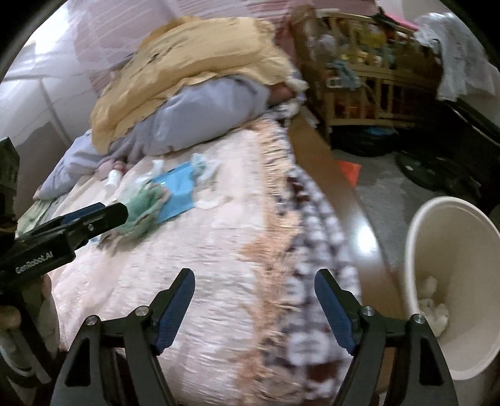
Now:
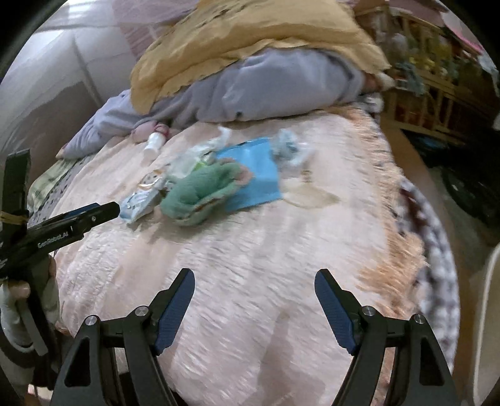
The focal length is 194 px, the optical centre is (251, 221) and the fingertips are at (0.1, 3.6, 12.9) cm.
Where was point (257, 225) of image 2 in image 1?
[176, 228]
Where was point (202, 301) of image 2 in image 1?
[139, 284]
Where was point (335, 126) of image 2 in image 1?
[241, 139]
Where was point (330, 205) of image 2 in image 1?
[225, 204]
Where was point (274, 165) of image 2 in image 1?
[191, 182]
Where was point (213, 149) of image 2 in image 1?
[152, 178]
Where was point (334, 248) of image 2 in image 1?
[223, 234]
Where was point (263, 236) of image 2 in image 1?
[179, 235]
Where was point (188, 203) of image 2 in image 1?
[131, 221]
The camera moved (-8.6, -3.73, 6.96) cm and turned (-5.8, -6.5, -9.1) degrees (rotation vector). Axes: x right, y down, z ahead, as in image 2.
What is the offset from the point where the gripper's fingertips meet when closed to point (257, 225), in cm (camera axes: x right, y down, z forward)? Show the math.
Match in image 1: (176, 228)
Lens distortion: too large to triangulate
Depth ≈ 21.8 cm
Right of the camera = (x - centre x) · depth / focal length = (257 - 251) · 21.8 / 194 = 0.7 cm
Down from the camera = (y - centre y) · depth / focal length = (225 - 221) · 21.8 / 194 = 0.4 cm
From the fingertips = (right, down, depth) - fingertips = (0.7, 0.4, 21.8) - (0.1, 3.6, 12.9) = (0.6, -3.2, 8.9) cm
Would the fingertips close on that exact spot? no
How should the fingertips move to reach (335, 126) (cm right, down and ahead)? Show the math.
Match in image 1: (241, 139)
Lens distortion: too large to triangulate
Depth ≈ 26.2 cm
Right of the camera ≈ 13.6 cm
Down from the camera ≈ -15.3 cm
From the fingertips = (right, down, depth) - fingertips = (13.6, -15.3, 26.2) - (0.1, 3.6, 12.9) = (13.5, -18.9, 13.3) cm
Would the fingertips close on that exact spot? no
